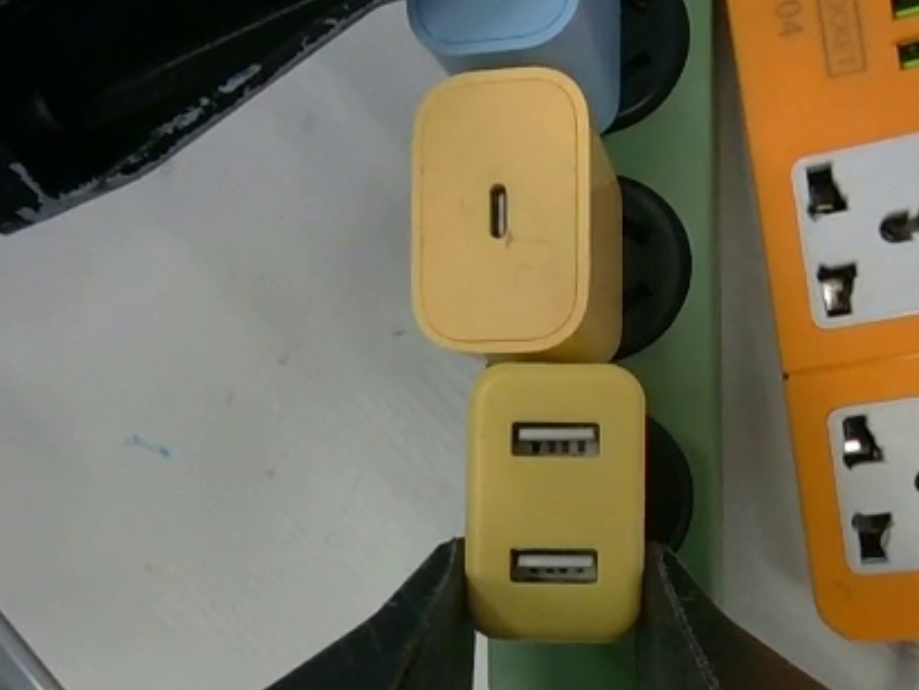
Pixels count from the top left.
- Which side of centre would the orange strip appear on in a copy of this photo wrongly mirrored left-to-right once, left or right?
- Left
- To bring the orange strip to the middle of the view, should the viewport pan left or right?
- Right
